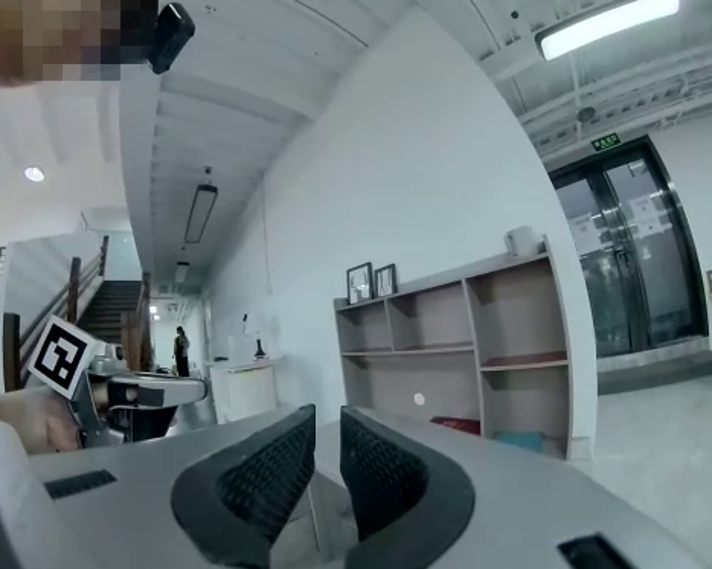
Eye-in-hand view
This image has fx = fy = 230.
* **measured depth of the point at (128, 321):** 64.4in
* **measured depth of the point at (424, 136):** 36.1in
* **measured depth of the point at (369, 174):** 45.1in
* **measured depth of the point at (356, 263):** 47.2in
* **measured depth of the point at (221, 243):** 132.2in
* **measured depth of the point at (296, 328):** 63.3in
